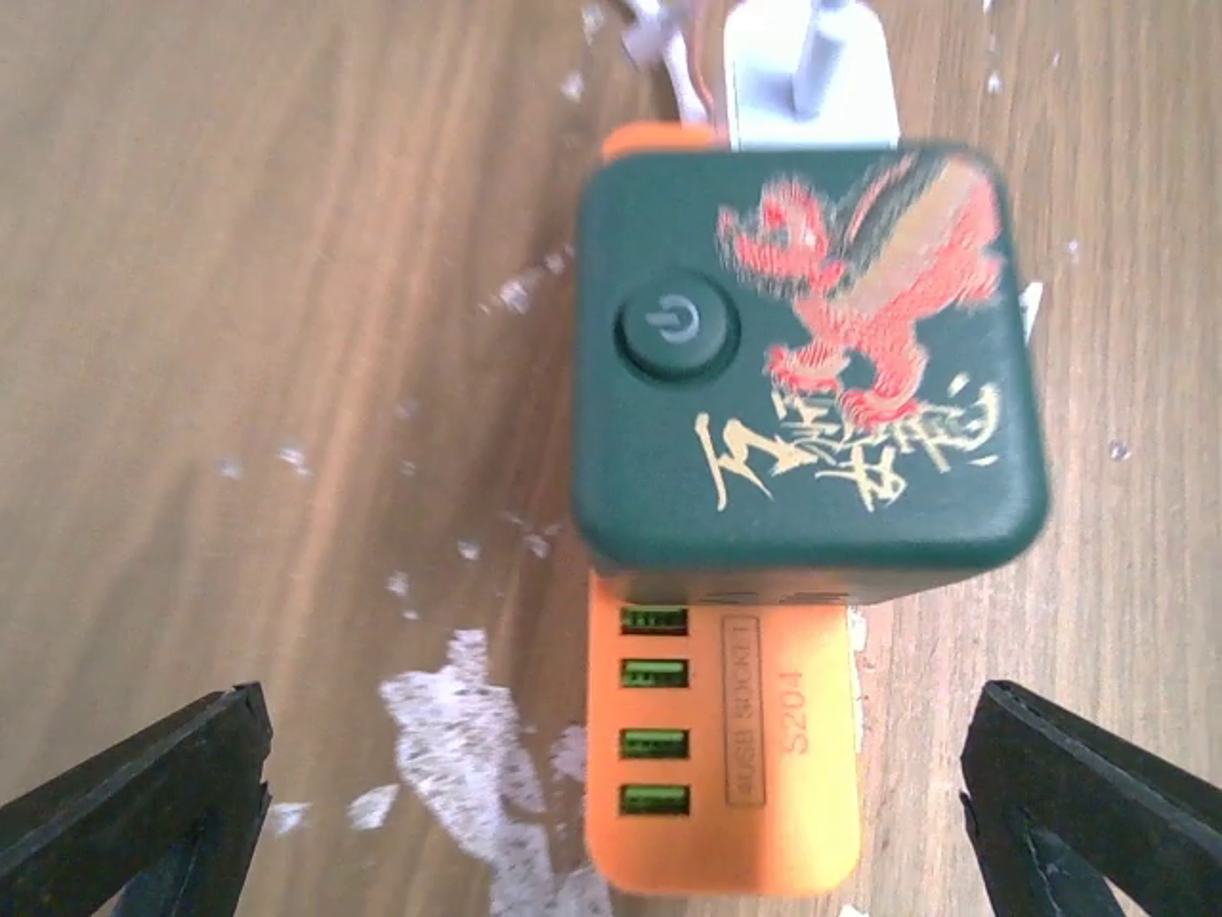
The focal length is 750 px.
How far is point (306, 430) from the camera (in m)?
0.183
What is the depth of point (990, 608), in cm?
17.0
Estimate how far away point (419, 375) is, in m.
0.187
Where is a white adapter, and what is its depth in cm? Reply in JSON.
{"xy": [808, 65], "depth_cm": 11.4}
